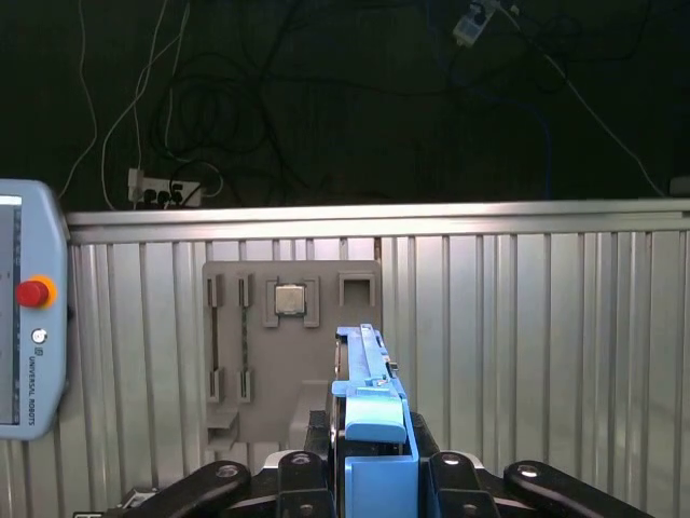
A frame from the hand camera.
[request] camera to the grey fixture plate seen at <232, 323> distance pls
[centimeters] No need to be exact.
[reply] 49
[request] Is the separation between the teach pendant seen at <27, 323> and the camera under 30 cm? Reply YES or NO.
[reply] NO
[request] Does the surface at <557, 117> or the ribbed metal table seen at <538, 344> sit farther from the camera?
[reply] surface at <557, 117>
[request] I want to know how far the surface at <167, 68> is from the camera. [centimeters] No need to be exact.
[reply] 133
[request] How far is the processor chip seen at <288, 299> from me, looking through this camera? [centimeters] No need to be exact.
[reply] 49
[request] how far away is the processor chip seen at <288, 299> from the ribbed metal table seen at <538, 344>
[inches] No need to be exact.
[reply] 12
